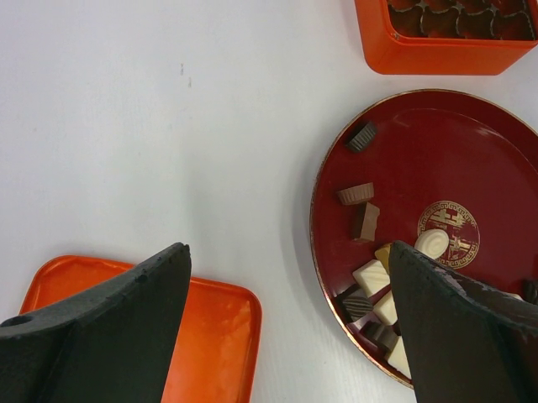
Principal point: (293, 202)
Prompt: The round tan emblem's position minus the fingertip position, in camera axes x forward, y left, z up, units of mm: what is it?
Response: (223, -160, 5)

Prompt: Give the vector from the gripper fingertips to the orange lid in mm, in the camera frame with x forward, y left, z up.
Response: (151, 65, -120)

